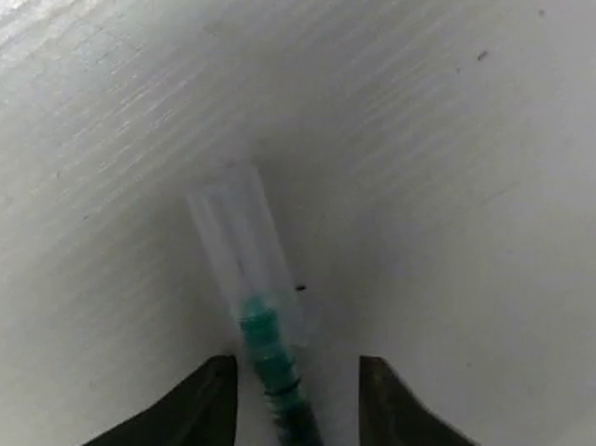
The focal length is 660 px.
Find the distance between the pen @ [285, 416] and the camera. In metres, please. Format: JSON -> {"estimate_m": 0.148}
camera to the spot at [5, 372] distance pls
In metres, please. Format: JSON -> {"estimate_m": 0.140}
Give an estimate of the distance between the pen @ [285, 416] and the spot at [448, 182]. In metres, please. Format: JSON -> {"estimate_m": 0.064}
